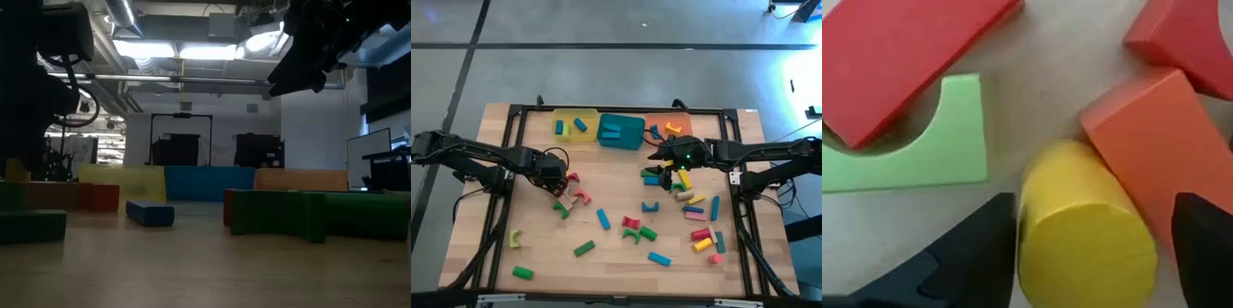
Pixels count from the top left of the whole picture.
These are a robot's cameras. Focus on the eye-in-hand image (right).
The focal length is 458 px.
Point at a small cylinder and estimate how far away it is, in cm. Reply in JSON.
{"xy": [1088, 237], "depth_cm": 9.2}
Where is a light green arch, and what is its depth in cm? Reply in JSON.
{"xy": [874, 145], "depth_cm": 12.5}
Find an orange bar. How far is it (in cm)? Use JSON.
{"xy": [1177, 163], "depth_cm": 12.1}
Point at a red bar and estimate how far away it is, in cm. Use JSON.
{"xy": [898, 21], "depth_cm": 11.2}
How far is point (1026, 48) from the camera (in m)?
0.144
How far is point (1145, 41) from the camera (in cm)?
12.0
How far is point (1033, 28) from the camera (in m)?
0.142
